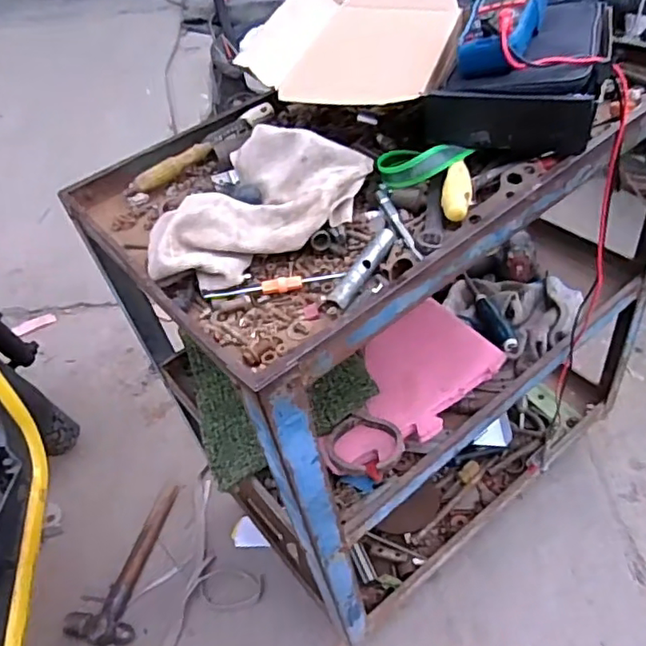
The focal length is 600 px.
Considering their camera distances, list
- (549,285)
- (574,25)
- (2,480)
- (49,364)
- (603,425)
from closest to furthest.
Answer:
(574,25), (2,480), (549,285), (603,425), (49,364)

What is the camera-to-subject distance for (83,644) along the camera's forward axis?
98.1cm

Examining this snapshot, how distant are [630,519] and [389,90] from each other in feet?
2.841

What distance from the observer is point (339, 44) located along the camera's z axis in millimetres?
679

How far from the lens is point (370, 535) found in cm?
97.1

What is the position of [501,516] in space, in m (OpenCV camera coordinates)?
(0.329, 0.357, 1.080)

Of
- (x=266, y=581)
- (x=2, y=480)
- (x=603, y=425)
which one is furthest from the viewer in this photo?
(x=603, y=425)

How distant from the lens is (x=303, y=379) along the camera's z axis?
1.550 feet

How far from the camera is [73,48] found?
2.091 metres

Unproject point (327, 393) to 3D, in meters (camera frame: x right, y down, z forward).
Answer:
(0.006, 0.091, 0.762)

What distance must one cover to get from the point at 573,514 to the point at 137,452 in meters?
0.868

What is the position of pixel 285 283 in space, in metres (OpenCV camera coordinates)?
(-0.035, -0.036, 0.555)

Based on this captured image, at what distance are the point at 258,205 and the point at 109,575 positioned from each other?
2.693 feet

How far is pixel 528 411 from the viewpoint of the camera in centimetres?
107.1

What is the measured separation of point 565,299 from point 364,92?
17.21 inches

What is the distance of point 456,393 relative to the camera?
0.752 metres

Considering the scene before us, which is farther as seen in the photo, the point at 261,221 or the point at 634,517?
the point at 634,517

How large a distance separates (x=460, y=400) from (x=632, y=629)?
504mm

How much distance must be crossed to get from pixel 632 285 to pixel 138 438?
3.240 ft

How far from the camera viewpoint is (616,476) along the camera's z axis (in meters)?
1.087

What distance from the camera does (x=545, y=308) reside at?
0.845 meters

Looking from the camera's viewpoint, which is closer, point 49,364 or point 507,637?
point 507,637

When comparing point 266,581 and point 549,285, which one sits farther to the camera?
point 266,581
